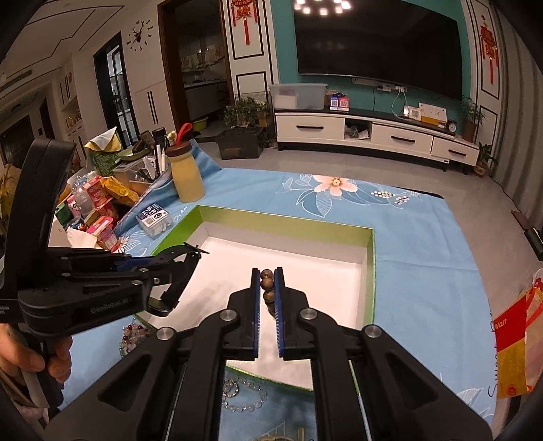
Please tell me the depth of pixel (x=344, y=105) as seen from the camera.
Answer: 58.8 in
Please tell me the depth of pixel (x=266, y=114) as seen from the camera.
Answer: 71.0 in
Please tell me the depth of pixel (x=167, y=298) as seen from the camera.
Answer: 6.8 in
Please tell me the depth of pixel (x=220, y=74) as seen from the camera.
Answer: 124.3 in
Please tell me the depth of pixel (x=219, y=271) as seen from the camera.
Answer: 12.3 in
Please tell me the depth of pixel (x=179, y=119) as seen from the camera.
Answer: 91.4 in
